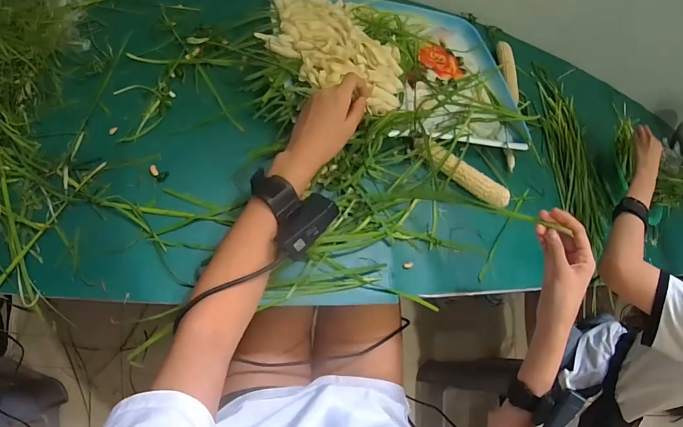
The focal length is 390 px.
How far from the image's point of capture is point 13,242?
0.336m

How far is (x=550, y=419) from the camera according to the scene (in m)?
0.336

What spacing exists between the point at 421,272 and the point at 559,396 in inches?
9.48

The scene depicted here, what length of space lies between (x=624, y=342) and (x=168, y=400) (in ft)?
2.707

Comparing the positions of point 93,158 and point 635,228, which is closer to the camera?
point 93,158

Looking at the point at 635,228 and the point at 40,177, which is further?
the point at 635,228

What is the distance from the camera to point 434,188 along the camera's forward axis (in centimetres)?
52.5

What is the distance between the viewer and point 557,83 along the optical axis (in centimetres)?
79.6

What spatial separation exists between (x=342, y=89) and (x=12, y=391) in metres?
0.904

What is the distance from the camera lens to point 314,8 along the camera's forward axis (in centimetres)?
56.8

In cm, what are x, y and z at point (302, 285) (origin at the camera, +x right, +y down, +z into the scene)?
(-4.4, 8.2, 43.8)

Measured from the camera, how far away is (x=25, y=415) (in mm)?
578

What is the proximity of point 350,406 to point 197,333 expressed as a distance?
258 mm

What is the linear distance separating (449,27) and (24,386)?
4.103 ft

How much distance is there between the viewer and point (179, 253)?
403 millimetres

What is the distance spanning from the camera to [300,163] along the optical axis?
16.93 inches

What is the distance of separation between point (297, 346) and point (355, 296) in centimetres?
17.6

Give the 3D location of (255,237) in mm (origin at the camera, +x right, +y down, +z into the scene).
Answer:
(-88, 25, 394)

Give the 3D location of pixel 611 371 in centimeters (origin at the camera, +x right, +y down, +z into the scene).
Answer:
(56.5, 30.0, 60.7)

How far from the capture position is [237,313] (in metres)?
0.363
